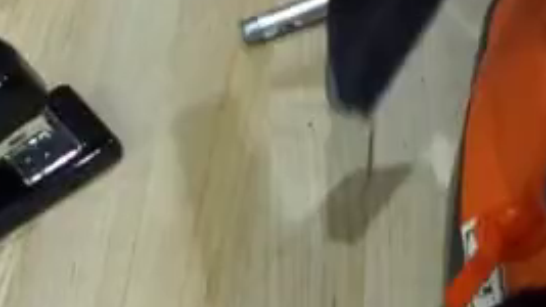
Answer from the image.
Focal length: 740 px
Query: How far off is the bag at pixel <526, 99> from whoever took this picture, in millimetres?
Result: 209 mm
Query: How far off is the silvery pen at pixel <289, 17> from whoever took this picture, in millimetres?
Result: 351 mm
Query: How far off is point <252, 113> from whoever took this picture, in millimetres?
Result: 336 mm
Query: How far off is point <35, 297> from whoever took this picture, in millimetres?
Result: 303 mm
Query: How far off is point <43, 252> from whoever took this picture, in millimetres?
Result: 313 mm
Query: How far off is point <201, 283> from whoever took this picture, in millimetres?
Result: 296 mm
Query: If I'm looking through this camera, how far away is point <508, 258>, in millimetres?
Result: 199 mm
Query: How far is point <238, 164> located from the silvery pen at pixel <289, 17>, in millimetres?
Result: 75 mm
